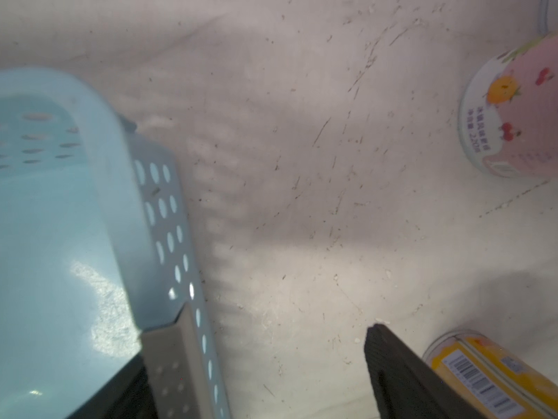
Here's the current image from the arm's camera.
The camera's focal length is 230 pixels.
**I need the actual distance from the spot at [543, 48] to the spot at [142, 372], not the on-screen one.**
Around 21.0 cm, point to point.

**The spot at [498, 360] — depth?**
The camera is 14.6 cm from the spot at [498, 360].

**which is deeper the spot at [142, 372] or the spot at [543, 48]**
The spot at [543, 48] is deeper.

**Which one's nearer, the spot at [347, 277] or the spot at [197, 134]?**
The spot at [197, 134], I think.

**Is it more than 8 cm from the camera to the spot at [370, 186]?**
yes

**Distance of the spot at [80, 53] from the lens?**
12.2 cm from the camera.

